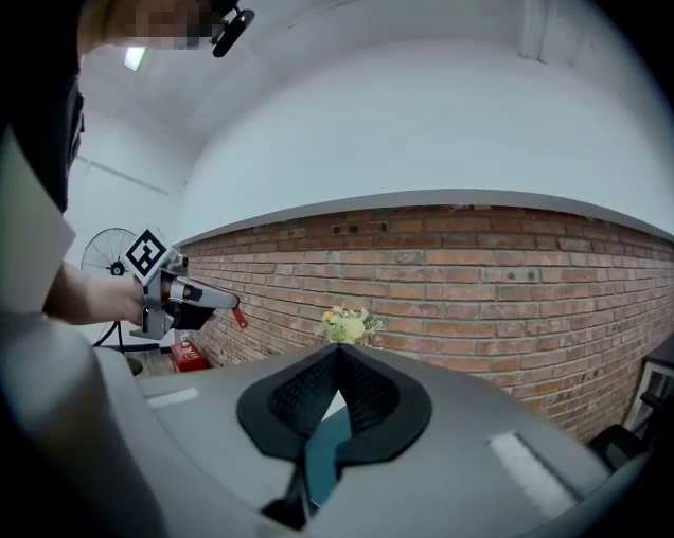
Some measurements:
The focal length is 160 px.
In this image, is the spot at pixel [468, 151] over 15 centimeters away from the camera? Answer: Yes
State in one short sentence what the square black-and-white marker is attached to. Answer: The marker is on the handheld gripper device at the left.
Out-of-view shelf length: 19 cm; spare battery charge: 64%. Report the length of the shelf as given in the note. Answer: 19 cm
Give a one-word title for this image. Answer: Gripper
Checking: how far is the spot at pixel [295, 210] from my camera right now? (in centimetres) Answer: 61.1 centimeters
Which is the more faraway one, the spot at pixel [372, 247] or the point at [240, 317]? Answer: The spot at pixel [372, 247]
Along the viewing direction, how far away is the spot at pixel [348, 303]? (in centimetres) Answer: 59.0 centimeters
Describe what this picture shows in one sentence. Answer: A wide-angle view from a gripper shows its dark jaws over a grey surface, with a person's arm and a second gripper device at the left, and a brick wall behind.
